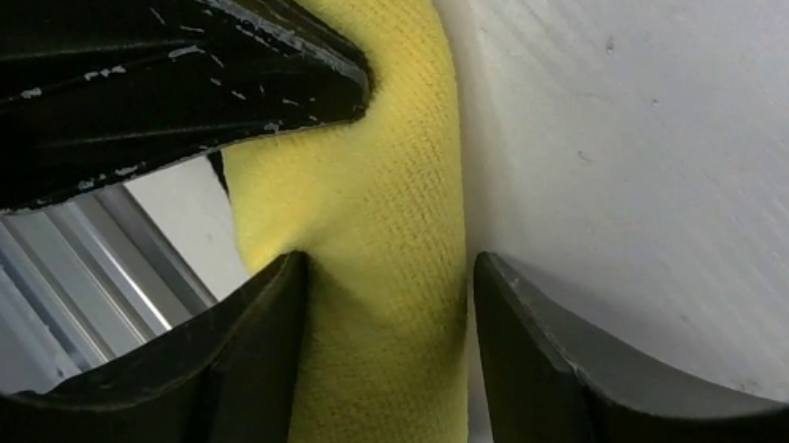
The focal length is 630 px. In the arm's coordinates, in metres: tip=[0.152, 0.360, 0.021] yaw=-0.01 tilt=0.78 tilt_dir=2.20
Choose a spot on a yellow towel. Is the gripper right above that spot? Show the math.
Yellow towel: pixel (362, 196)
Spot straight below the gripper: (388, 266)
Gap right in the picture ≈ 0.000 m
Gap up in the picture ≈ 0.020 m
Picture right, in the arm's axes = (cos(yaw), sin(yaw)) = (cos(-0.01), sin(-0.01)) = (1.000, -0.010)
Picture up, in the arm's axes = (-sin(yaw), cos(yaw)) = (0.010, 1.000)
Move = gap right × picture right + gap up × picture up = 0.000 × (1.000, -0.010) + 0.020 × (0.010, 1.000) = (0.000, 0.020) m
Goal = tip + move = (0.152, 0.360) + (0.000, 0.020) = (0.152, 0.380) m
Distance to move = √(0.000² + 0.020²) = 0.02000 m
Lined up (within 0.02 m)? 0.02000 ≥ 0.02, so no
